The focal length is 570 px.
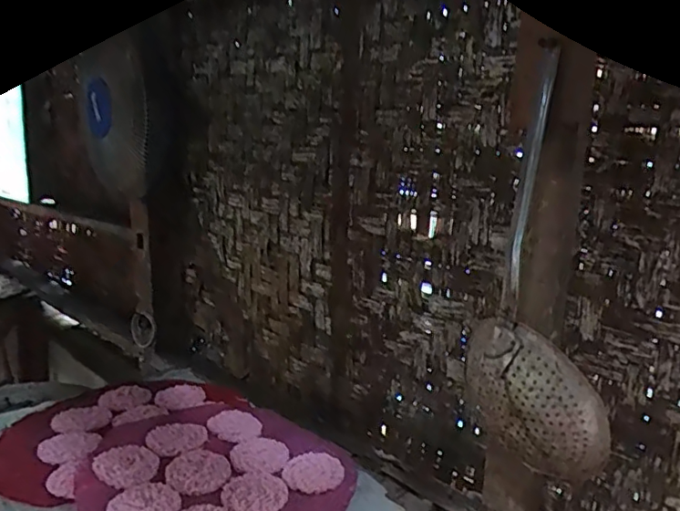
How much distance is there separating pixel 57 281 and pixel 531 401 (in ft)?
6.13

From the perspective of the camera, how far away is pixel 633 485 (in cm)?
72.7

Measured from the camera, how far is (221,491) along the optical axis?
693 mm

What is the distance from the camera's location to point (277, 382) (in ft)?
3.94

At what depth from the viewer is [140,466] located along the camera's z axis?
73.0cm

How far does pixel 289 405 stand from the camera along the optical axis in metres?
1.18

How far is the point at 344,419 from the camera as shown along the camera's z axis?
1075mm

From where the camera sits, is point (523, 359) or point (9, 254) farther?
point (9, 254)

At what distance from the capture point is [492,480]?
68.8 cm

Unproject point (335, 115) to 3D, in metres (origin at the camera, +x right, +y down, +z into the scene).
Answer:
(-0.007, -0.238, 0.966)

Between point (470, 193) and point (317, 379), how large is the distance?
49.6 cm

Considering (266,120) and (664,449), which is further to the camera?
(266,120)

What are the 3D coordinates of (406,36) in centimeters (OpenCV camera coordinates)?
(10.0, -33.0, 85.7)

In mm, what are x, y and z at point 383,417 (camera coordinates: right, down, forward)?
(77, 287, 1007)

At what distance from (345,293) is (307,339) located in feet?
0.54

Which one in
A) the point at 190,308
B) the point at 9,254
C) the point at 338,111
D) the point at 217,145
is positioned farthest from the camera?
the point at 9,254

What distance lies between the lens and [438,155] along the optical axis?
843 mm

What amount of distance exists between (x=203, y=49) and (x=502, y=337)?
883mm

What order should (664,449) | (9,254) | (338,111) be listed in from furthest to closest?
1. (9,254)
2. (338,111)
3. (664,449)

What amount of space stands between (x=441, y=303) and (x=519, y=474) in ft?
0.91

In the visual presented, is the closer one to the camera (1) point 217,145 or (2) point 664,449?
(2) point 664,449

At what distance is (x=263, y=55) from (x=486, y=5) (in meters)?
0.47

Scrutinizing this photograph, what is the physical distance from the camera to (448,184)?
0.83 metres
